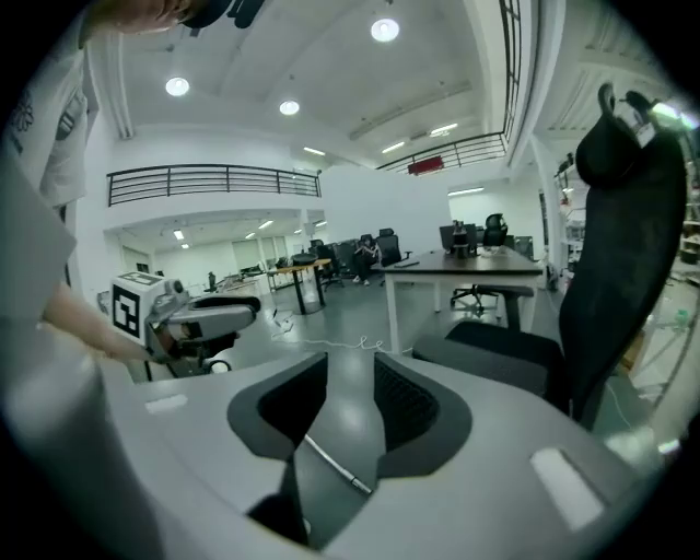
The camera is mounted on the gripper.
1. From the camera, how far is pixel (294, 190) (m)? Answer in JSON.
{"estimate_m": 4.97}
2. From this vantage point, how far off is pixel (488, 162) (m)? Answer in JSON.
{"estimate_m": 2.91}
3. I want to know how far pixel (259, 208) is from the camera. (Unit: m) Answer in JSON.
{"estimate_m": 3.93}
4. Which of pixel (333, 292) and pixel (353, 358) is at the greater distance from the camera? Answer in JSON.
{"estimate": "pixel (333, 292)"}
